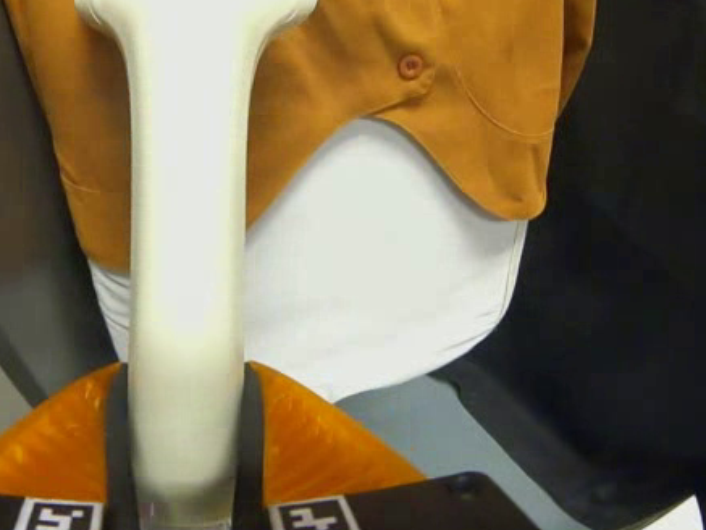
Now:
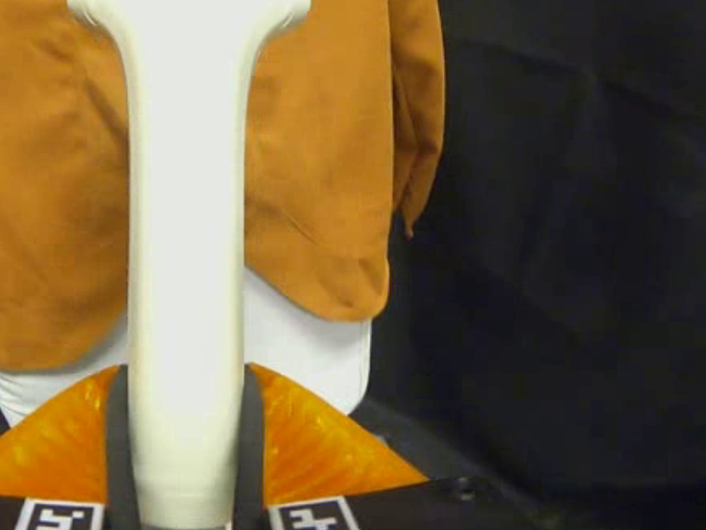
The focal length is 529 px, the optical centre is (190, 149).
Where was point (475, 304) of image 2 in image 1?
[574, 243]
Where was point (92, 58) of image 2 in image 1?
out of view
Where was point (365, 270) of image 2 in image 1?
[534, 159]
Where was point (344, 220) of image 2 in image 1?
[520, 98]
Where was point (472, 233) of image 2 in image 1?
[577, 166]
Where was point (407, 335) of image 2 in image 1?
hidden
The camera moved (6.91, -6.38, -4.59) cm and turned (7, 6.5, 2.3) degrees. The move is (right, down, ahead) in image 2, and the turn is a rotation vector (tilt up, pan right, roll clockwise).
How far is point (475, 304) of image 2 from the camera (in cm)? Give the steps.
Same point in image 1: (574, 243)
Lens distortion: too large to triangulate
Estimated depth: about 78.1 cm
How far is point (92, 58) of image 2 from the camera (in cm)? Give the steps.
Same point in image 1: out of view, so can't triangulate
Estimated depth: about 34.5 cm
